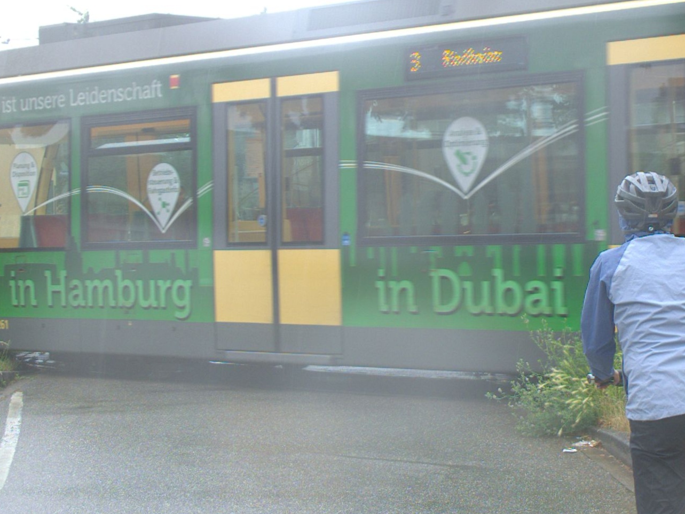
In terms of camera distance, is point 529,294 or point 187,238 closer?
point 529,294

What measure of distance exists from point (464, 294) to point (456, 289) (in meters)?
0.11

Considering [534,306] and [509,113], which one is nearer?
[509,113]

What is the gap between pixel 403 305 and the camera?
1475 centimetres

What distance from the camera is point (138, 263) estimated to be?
17128 millimetres

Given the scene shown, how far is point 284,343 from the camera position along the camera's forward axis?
15708mm

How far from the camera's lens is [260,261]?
52.4ft

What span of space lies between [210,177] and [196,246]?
0.62 meters

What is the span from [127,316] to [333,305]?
2.74m

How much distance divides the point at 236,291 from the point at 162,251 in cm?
98

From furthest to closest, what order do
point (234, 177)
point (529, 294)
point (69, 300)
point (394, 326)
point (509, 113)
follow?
1. point (69, 300)
2. point (234, 177)
3. point (394, 326)
4. point (529, 294)
5. point (509, 113)

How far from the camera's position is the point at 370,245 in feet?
48.9

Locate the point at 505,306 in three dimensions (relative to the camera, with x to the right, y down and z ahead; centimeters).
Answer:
(125, 38, 1404)

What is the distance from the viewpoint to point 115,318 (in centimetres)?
1732

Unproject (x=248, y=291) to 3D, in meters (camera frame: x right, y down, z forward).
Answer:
(-0.82, 0.30, 16.04)

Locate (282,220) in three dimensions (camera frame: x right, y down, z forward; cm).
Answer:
(-55, -34, 1685)

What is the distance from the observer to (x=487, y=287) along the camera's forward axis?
14.1 meters

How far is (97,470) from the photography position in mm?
10880

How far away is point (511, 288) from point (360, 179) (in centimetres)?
183

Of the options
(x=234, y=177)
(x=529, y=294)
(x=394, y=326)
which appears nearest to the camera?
(x=529, y=294)

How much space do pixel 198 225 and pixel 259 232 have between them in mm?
621

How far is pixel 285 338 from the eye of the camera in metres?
15.7

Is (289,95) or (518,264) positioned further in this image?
(289,95)
